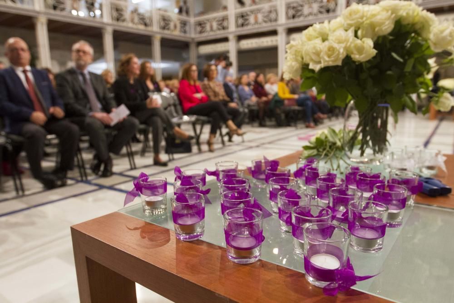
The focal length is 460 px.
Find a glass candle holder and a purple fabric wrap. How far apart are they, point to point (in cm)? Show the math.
Glass candle holder: at (325, 252), depth ≈ 52.2 cm
Purple fabric wrap: at (332, 275), depth ≈ 50.4 cm
Difference in the image plane ≈ 2.2 cm
Depth difference = 52.2 - 50.4 = 1.8 cm
Straight-line distance = √(difference in the image plane² + depth difference²) = √(2.2² + 1.8²) = 2.8 cm
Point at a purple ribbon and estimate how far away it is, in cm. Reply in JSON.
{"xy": [144, 189], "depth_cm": 75.0}
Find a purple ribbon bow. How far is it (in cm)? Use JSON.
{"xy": [344, 280], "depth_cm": 49.7}
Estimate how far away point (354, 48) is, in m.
0.80
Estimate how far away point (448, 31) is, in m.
0.80
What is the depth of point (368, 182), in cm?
77.2
